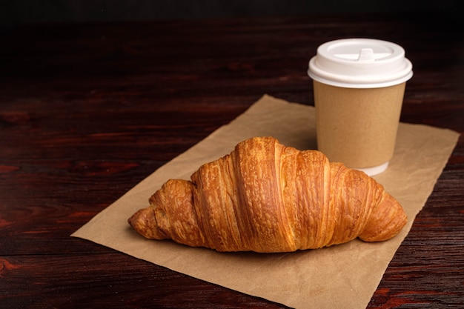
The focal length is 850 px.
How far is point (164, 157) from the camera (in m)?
0.72
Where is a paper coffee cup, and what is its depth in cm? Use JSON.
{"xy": [359, 101], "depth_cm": 64.0}
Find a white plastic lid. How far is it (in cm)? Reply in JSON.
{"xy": [360, 64], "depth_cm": 62.1}
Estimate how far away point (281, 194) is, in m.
0.56
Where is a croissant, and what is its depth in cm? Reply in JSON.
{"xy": [270, 204], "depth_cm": 55.3}
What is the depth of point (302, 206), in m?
0.56
